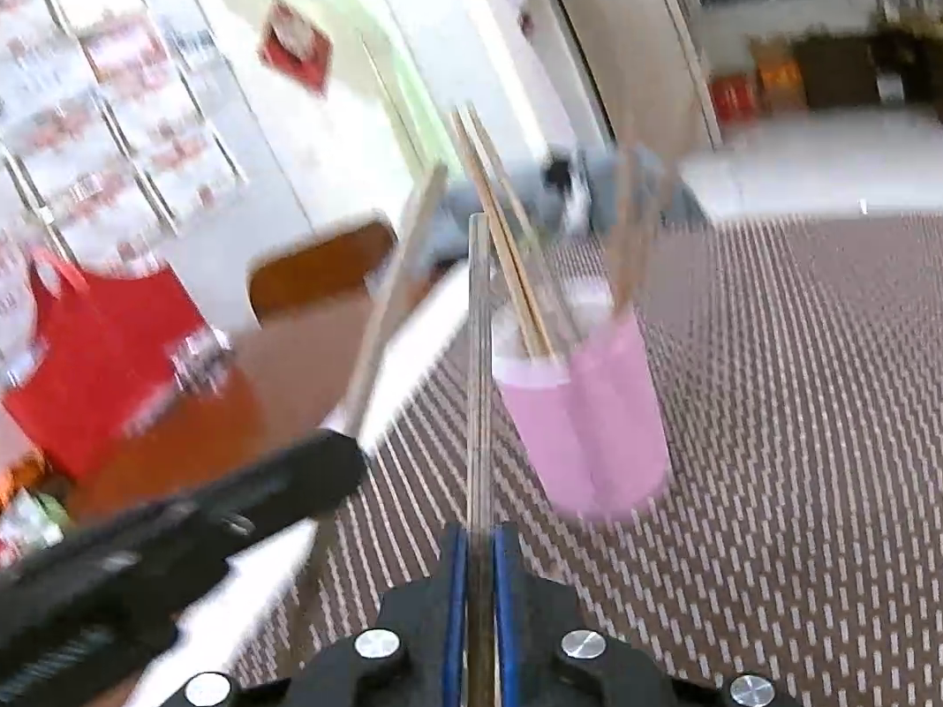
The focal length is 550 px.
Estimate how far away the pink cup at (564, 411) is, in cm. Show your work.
Physical size: about 8.0 cm
Opposite edges: (516, 430), (651, 378)
Size in the image = sqrt((651 - 516)^2 + (430 - 378)^2) = 145 px
Distance = focal length * physical size / size in the image = 550 * 8.0 / 145 = 30.3 cm
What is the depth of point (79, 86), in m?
0.85
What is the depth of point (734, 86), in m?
3.37
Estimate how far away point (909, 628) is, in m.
0.18
